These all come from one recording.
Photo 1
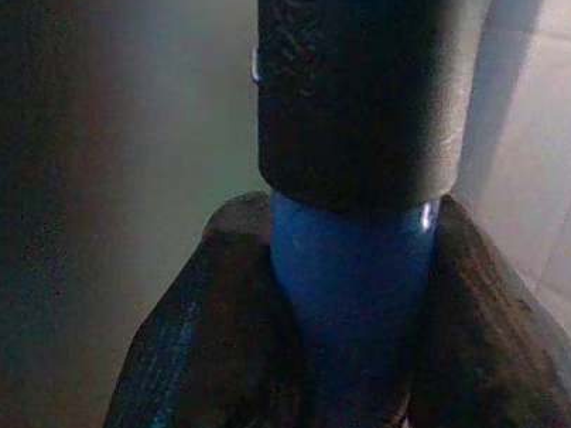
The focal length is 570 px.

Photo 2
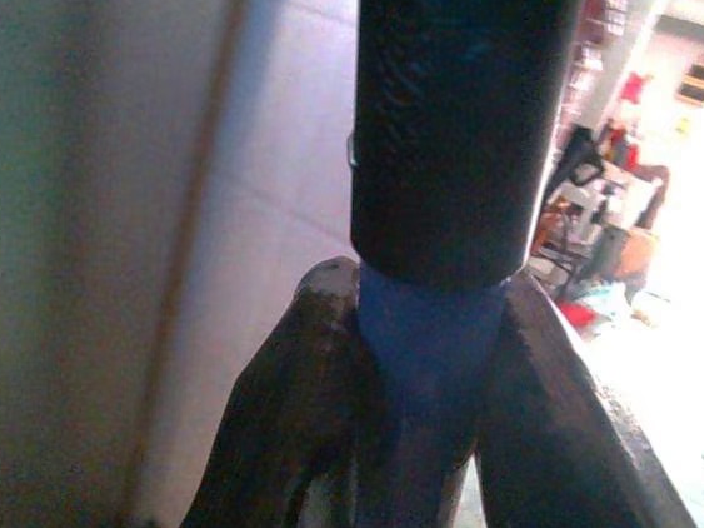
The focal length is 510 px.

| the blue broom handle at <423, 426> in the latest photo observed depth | 7.5 centimeters |
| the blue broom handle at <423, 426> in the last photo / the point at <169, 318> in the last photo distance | 59.4 centimeters |
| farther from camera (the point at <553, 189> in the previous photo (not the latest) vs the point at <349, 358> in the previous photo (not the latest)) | the point at <553, 189> in the previous photo (not the latest) |
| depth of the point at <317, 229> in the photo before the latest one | 6.5 centimeters |
